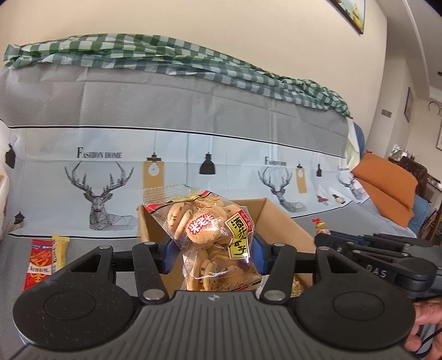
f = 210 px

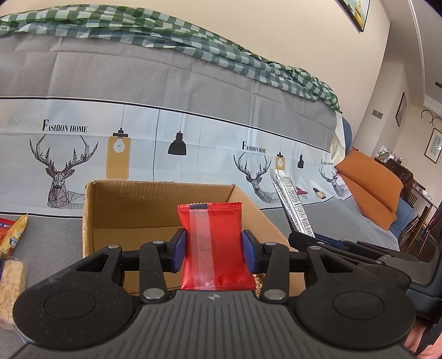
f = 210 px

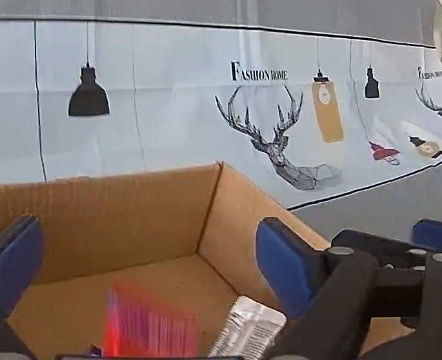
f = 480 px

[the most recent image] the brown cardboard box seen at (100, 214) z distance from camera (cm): 39
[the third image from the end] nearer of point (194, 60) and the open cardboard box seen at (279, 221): open cardboard box seen at (279, 221)
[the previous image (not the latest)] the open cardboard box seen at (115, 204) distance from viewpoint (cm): 32
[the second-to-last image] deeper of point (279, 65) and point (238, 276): point (279, 65)
